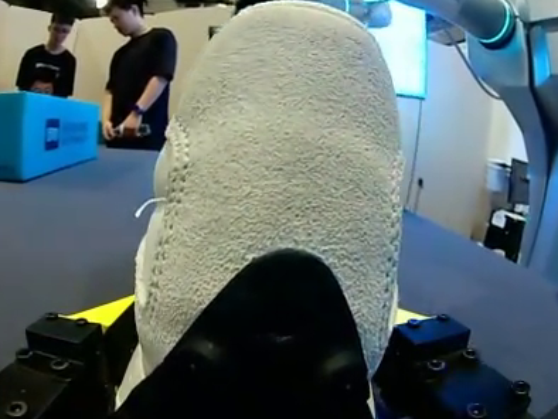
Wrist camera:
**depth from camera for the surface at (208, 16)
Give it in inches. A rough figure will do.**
79

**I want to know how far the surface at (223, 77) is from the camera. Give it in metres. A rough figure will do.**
0.07

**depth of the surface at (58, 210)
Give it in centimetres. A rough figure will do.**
26

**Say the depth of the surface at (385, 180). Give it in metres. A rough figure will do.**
0.07

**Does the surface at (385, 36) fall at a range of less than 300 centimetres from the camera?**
Yep.

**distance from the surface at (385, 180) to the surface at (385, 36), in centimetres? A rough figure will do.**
181

